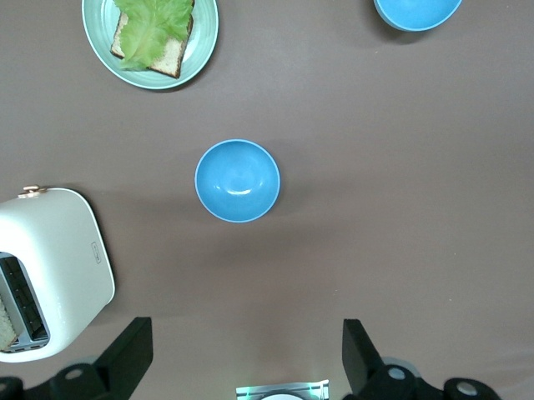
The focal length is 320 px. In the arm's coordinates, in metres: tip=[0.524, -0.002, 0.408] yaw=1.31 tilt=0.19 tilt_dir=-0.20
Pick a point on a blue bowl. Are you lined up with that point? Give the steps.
Blue bowl: at (238, 180)
Spot straight below the gripper: (260, 176)
Error right in the image ≈ -0.037 m
Error up in the image ≈ -0.008 m
Image right, in the arm's axes = (cos(yaw), sin(yaw)) = (cos(1.31), sin(1.31)) = (0.258, 0.966)
Image up, in the arm's axes = (-sin(yaw), cos(yaw)) = (-0.966, 0.258)
Move = error right × image right + error up × image up = -0.037 × (0.258, 0.966) + (-0.008) × (-0.966, 0.258) = (-0.002, -0.038) m
New position = tip + move = (0.524, -0.002) + (-0.002, -0.038) = (0.522, -0.040) m
Length of the move = √((-0.002)² + (-0.038)²) = 0.038 m
Lined up (within 0.02 m)? 0.038 ≥ 0.02, so no
